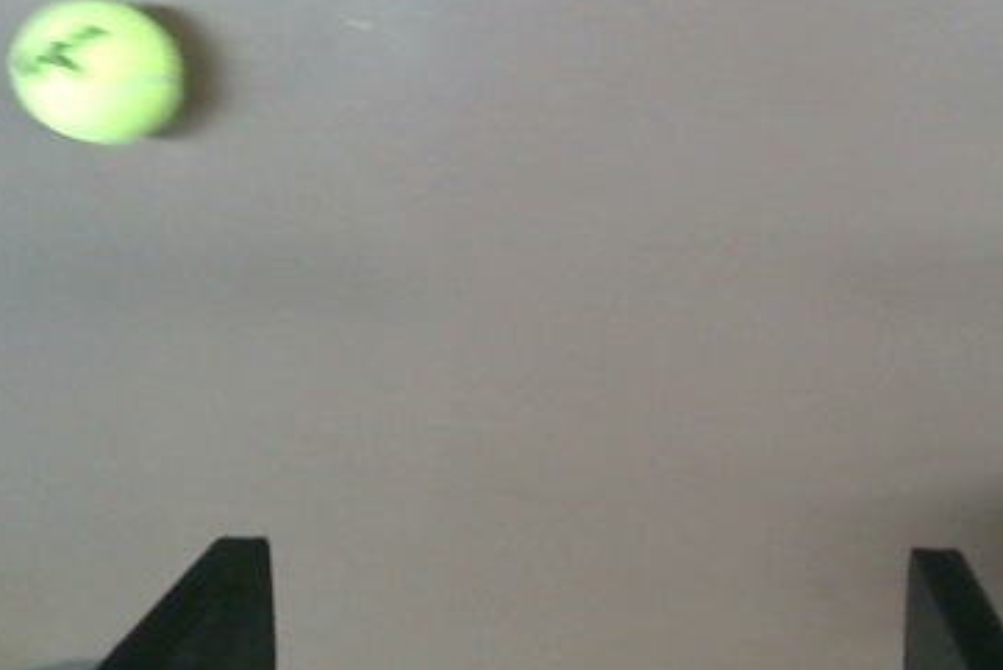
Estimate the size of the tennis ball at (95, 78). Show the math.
Actual size ≈ 6.6 cm
Endpoints: (95, 1), (95, 143)
Size in the image = 143 - 1 = 142 px
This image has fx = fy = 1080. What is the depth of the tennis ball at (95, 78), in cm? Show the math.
Depth = focal length · actual size / size in the image = 1080 · 6.6 / 142 = 50.2 cm
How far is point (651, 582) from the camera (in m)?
0.579
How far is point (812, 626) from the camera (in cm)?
57.6
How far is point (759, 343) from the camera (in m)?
0.549
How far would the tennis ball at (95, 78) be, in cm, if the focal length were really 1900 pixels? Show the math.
Depth = focal length · actual size / size in the image = 1900 · 6.6 / 142 = 88.3 cm
